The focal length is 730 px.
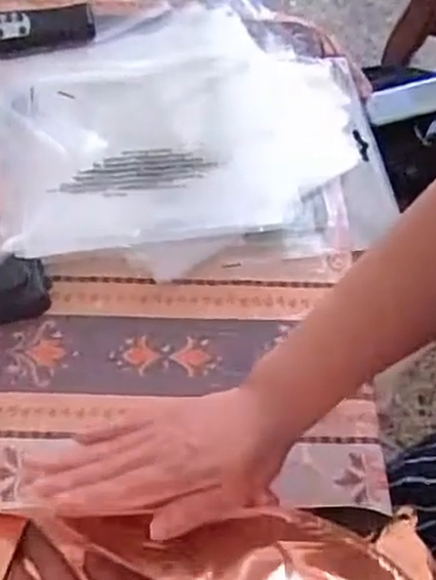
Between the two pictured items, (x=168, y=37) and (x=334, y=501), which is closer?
(x=334, y=501)

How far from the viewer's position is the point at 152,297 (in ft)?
1.83

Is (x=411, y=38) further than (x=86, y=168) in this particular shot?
Yes

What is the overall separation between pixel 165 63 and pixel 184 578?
0.43 meters

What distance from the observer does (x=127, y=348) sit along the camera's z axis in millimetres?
537

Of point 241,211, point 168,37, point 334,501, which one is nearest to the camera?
point 334,501

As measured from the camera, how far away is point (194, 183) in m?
0.59

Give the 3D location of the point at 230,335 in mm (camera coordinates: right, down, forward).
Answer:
(9, 34, 554)

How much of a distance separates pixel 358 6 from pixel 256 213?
1.26 meters

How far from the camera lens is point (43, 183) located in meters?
0.59

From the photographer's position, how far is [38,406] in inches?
20.26

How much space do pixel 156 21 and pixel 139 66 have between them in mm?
59

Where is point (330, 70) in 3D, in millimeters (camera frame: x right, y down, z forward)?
(102, -199, 665)

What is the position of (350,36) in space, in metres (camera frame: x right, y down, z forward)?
(0.291, -0.561, 1.626)

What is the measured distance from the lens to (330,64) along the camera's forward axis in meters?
0.67

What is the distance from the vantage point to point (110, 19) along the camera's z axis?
67.0 cm

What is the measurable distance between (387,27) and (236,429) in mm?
1411

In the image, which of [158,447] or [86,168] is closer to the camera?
[158,447]

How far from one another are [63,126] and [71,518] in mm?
321

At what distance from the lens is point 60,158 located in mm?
595

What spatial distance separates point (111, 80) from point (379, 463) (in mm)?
383

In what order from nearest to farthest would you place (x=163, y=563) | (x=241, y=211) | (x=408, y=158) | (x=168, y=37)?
1. (x=163, y=563)
2. (x=241, y=211)
3. (x=168, y=37)
4. (x=408, y=158)

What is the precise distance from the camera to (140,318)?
0.55m
